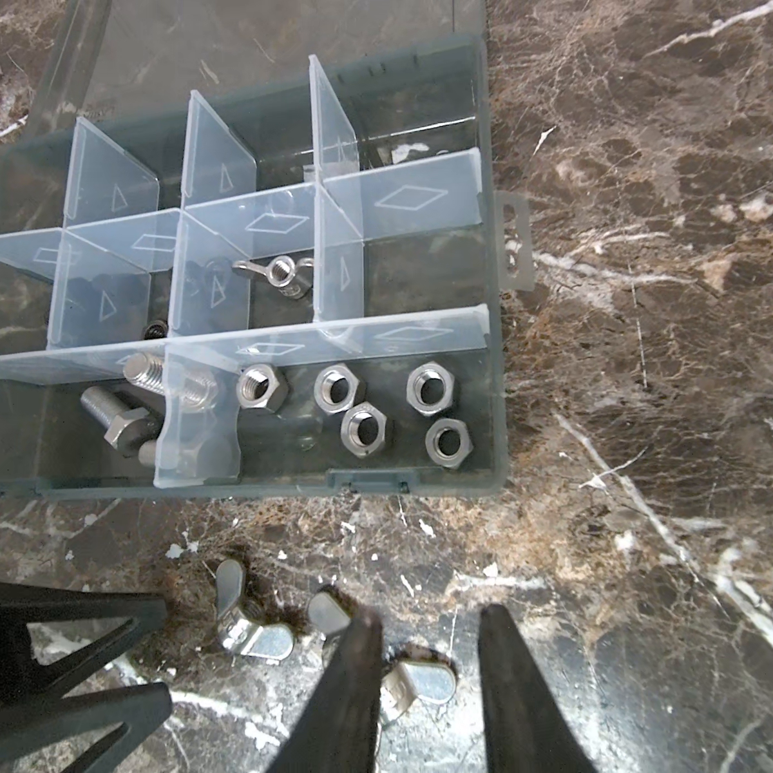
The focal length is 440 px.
lateral delta fingertips to the grey plastic organizer box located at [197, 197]
[centimetres] Return JSON. Positive means right. Answer: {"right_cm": -11.5}
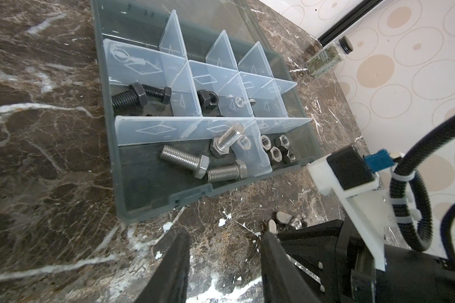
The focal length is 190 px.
lateral delta fingertips to the grey plastic organizer box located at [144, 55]
[centimetres] Return JSON. Positive means right. Answer: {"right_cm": -7.1}
